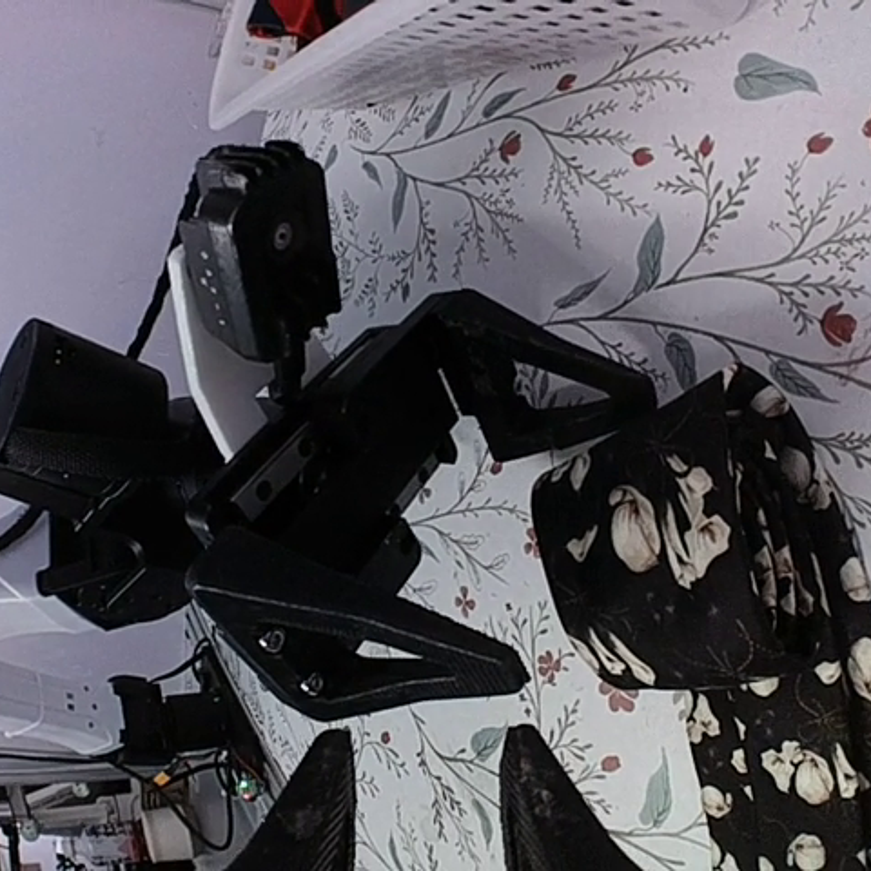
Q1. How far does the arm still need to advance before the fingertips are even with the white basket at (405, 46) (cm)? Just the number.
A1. 18.2

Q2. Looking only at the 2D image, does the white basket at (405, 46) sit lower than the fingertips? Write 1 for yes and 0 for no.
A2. 0

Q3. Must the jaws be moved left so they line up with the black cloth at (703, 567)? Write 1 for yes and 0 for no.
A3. 0

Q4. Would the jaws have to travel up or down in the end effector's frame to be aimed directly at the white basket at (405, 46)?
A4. up

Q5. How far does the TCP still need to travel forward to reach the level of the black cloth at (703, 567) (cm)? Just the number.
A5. 3.7

